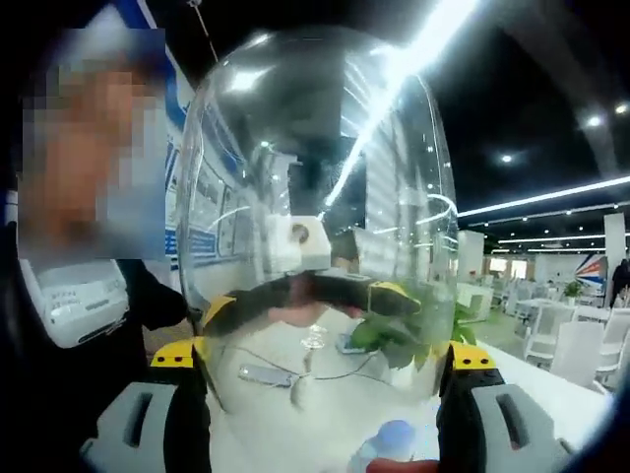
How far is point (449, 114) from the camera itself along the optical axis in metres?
1.718

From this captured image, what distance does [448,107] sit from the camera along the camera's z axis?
5.331 feet

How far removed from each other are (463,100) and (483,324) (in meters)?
3.532

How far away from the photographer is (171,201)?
5.462 feet

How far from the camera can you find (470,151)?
7.041ft

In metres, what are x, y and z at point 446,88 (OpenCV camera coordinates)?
(1.229, -1.550, 1.375)

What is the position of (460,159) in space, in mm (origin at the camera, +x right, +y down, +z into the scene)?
(2007, -1232, 2404)

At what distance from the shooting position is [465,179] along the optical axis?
2846 mm

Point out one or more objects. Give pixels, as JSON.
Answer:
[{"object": "Mizone bottle", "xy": [394, 439]}]

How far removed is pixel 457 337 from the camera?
406 millimetres

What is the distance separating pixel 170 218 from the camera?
169.0 centimetres

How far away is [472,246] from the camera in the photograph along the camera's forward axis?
175.47 inches
